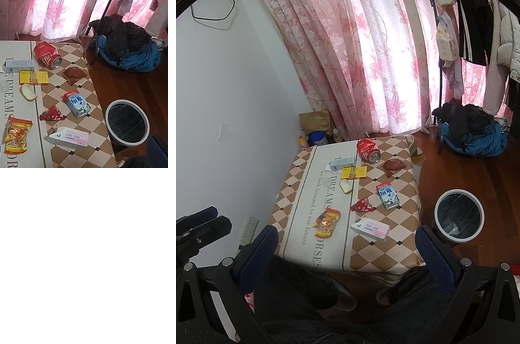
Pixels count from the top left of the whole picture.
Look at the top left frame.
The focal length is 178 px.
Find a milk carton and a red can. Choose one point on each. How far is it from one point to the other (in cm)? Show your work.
Milk carton: pixel (77, 103), depth ≈ 55.8 cm
Red can: pixel (47, 54), depth ≈ 64.0 cm
Offset across the image ≈ 19.9 cm
Depth offset = 64.0 − 55.8 = 8.2 cm
Total distance = √(offset across the image² + depth offset²) = √(19.9² + 8.2²) = 21.5 cm
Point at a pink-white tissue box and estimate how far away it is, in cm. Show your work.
Pixel: (69, 138)
Edges: (52, 133), (88, 142)
Size in the image = √((88 − 52)² + (142 − 133)²) = 37 px
Physical size ≈ 10.3 cm
Depth = focal length × physical size / size in the image = 178 × 10.3 / 37 = 49.6 cm
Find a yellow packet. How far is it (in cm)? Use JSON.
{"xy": [34, 78], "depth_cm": 60.3}
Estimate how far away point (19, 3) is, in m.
1.103
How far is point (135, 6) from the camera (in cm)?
147.1
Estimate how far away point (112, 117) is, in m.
0.943
